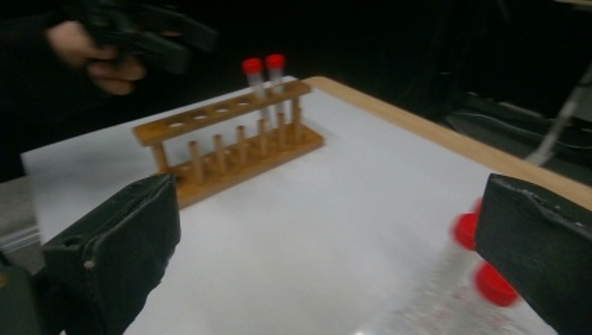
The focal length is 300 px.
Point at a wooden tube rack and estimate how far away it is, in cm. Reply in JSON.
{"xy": [214, 170], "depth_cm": 39.1}
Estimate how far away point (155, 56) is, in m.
0.267
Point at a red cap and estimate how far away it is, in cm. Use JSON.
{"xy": [496, 289], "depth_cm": 14.2}
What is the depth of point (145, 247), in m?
0.070
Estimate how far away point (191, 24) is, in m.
0.339
